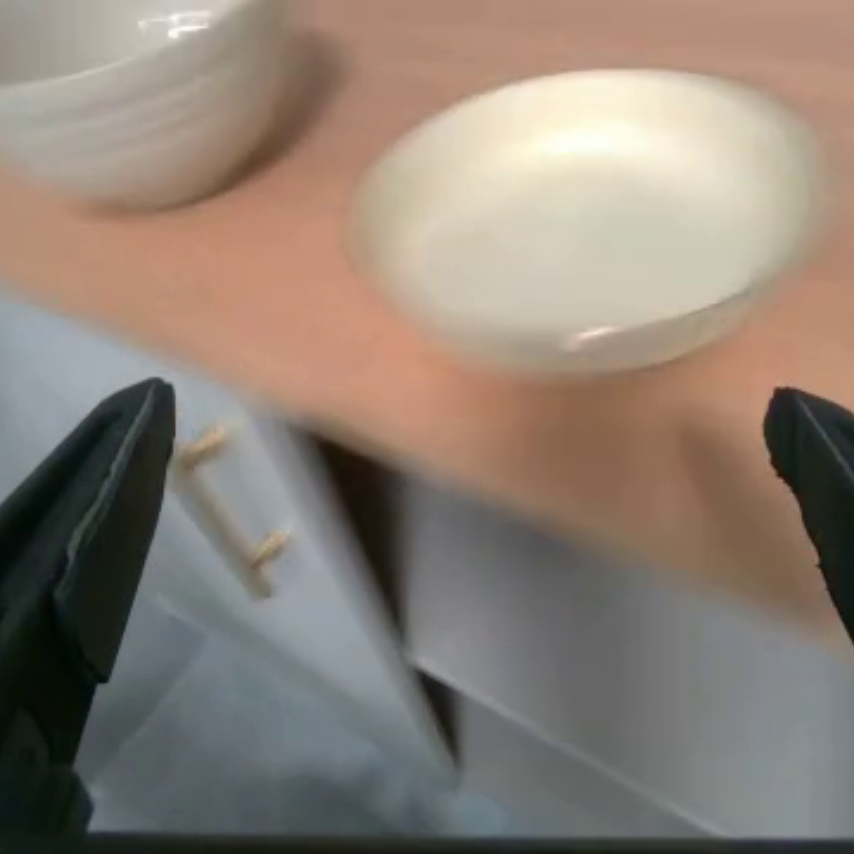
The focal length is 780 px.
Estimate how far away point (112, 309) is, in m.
0.264
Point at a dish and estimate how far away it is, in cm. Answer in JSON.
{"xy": [587, 214], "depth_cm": 27.2}
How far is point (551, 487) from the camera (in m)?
0.199
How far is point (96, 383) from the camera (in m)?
0.418
